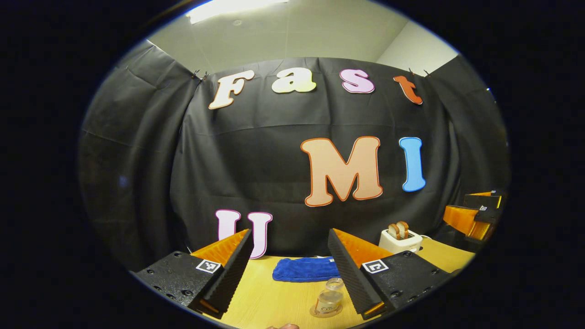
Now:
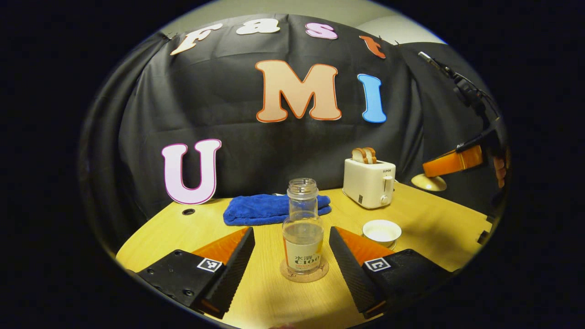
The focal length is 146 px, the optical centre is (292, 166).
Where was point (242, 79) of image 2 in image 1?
[289, 157]
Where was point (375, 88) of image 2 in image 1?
[416, 152]
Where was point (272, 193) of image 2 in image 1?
[314, 255]
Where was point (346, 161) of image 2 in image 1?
[382, 233]
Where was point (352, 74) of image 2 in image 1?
[394, 140]
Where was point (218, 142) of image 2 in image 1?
[269, 216]
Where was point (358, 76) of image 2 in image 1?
[400, 141]
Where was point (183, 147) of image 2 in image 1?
[237, 214]
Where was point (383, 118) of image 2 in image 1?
[422, 184]
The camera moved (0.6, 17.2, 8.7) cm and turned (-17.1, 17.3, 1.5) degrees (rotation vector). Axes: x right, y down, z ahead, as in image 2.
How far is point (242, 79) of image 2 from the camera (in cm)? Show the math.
Same point in image 1: (289, 157)
Lens distortion: too large to triangulate
Estimated depth ~ 44.4 cm
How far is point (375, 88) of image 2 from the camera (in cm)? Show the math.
Same point in image 1: (416, 152)
Lens distortion: too large to triangulate
Estimated depth ~ 51.3 cm
